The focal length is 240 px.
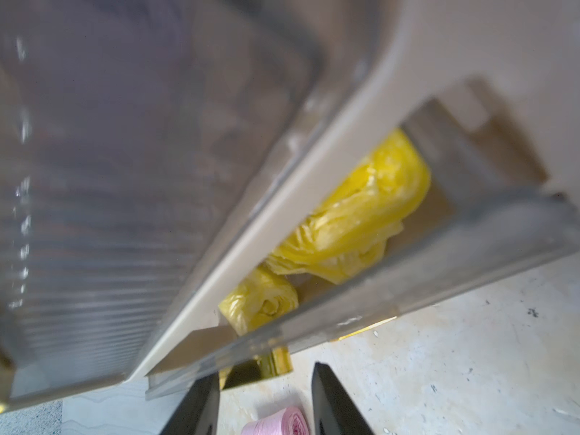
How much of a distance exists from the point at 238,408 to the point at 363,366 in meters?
0.24

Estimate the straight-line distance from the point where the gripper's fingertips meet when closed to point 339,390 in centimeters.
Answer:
2.8

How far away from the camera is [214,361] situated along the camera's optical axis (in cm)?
8.5

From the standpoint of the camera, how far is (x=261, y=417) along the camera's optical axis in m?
0.29

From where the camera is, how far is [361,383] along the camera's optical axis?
0.20 meters

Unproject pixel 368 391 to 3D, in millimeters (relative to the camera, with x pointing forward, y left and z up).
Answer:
(194, -61, -129)

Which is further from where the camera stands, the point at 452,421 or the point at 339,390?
the point at 452,421

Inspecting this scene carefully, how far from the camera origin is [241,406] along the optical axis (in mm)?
331

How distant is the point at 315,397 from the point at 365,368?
5.28 inches

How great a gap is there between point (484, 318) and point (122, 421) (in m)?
0.63

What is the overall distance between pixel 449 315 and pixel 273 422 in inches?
7.80

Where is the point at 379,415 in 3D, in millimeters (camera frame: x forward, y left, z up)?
(186, -67, -140)

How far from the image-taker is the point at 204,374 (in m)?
0.09

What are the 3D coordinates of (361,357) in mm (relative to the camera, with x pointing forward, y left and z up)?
(201, -57, -107)

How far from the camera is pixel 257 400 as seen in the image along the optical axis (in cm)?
30.6

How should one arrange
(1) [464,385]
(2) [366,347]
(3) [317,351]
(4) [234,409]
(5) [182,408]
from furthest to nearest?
1. (4) [234,409]
2. (3) [317,351]
3. (2) [366,347]
4. (1) [464,385]
5. (5) [182,408]

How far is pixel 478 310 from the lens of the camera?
0.15 metres

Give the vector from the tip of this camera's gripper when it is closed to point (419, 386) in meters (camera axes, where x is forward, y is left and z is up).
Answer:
(0.075, -0.094, -0.051)

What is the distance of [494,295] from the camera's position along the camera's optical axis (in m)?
0.14

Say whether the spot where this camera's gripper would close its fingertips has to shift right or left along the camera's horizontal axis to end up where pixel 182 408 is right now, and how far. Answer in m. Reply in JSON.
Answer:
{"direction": "left", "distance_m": 0.023}

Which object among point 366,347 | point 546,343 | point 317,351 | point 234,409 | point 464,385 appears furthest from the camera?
point 234,409

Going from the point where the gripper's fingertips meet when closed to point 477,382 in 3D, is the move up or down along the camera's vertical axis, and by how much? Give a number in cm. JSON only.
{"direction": "down", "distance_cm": 3.3}

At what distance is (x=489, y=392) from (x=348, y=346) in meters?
0.09

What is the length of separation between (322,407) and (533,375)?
0.12 m

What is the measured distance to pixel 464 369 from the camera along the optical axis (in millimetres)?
151

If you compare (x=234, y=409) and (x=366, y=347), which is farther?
(x=234, y=409)

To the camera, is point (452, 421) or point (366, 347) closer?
point (452, 421)
